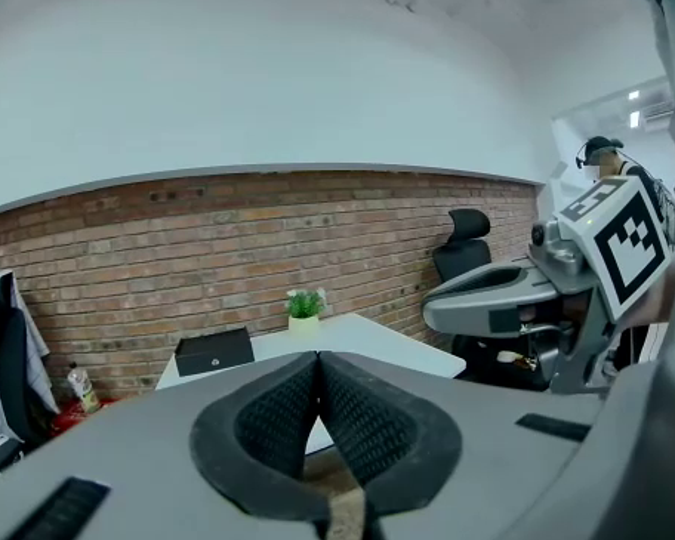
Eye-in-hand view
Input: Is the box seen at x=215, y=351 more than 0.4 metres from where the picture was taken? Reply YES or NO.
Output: YES.
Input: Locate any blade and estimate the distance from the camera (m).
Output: The camera can't see the blade from here.
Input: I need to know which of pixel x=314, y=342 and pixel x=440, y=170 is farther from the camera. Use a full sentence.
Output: Between pixel x=440, y=170 and pixel x=314, y=342, the one that lies farther from the camera is pixel x=440, y=170.
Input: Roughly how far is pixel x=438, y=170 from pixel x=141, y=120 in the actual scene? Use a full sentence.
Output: The 3D distance between pixel x=438, y=170 and pixel x=141, y=120 comes to 1.450 metres.
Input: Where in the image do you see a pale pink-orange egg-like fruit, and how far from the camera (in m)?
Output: I can't see the pale pink-orange egg-like fruit here.
